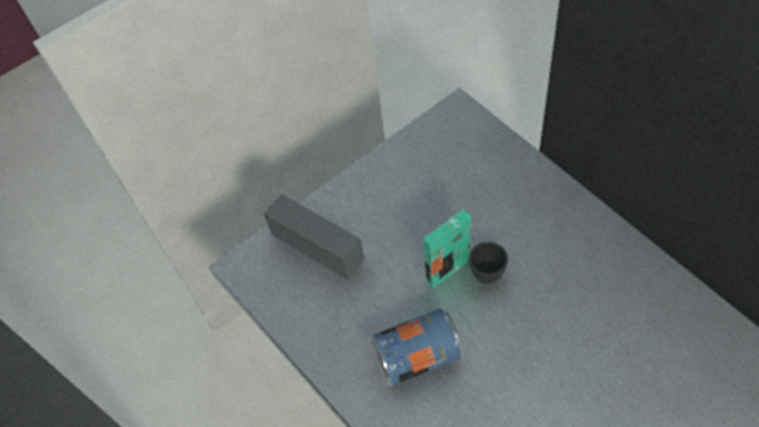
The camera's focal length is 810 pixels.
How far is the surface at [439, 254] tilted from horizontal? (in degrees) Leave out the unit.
90

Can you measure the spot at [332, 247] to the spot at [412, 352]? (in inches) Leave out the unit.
8.0

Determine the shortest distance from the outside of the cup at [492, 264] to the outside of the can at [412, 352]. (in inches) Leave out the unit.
3.0

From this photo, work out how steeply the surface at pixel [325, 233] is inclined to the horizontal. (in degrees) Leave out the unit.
0

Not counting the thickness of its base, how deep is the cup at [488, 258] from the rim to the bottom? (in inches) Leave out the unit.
1.5

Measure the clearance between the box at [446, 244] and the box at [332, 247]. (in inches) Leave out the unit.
3.9

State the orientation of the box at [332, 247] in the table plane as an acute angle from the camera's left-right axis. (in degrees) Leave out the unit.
35

